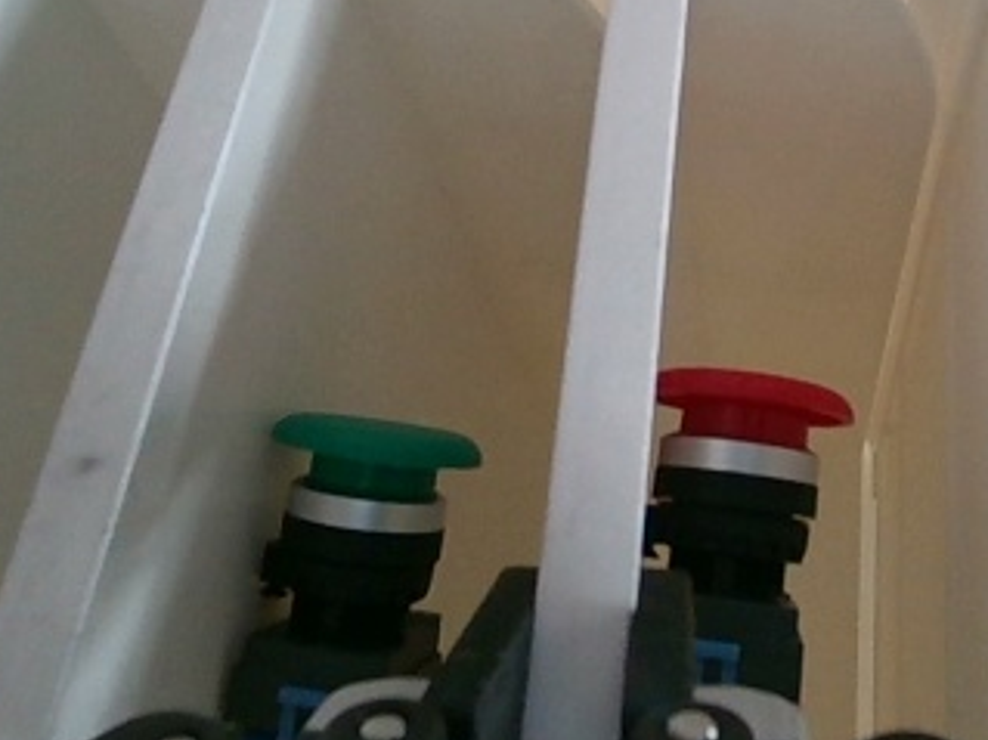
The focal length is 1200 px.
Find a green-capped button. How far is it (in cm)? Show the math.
Position in the image: (360, 456)
Edge pixels: (370, 496), (381, 419)
Size in pixels = √((381 - 370)² + (496 - 419)²) = 78 px
Actual size ≈ 1.4 cm
Distance from the camera = focal length · actual size / size in pixels = 1200 · 1.4 / 78 = 21.5 cm
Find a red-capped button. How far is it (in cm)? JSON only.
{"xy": [726, 404], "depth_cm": 21.9}
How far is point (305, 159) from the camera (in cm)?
21.5
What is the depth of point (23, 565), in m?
0.15
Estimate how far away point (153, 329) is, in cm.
16.9
